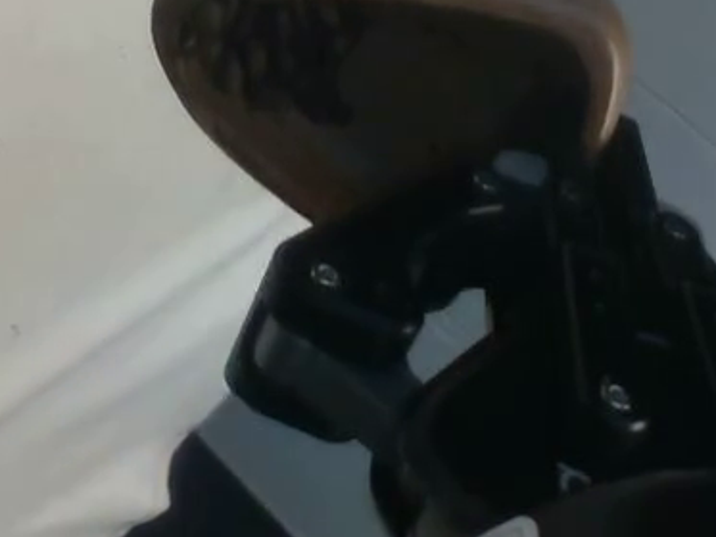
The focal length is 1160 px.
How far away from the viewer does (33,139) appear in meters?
0.492

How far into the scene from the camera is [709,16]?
123.6 cm

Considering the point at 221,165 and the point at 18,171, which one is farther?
the point at 221,165

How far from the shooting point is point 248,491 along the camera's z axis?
1710mm

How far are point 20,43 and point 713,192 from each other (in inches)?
38.31

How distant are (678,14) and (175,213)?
31.61 inches

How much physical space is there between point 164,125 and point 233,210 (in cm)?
12.3

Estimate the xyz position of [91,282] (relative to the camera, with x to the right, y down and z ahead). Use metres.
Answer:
(-0.137, 0.008, 0.614)

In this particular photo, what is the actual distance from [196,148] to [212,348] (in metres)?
0.225

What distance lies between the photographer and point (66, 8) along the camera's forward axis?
44.9 cm

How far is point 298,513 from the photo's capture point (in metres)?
1.679

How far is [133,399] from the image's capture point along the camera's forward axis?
30.28 inches

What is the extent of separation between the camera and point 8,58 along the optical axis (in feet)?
1.464

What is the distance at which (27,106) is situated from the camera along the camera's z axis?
47.3cm

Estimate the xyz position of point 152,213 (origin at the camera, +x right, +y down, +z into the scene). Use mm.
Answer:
(-105, -28, 608)

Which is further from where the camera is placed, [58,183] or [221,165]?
[221,165]

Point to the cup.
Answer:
(402, 64)
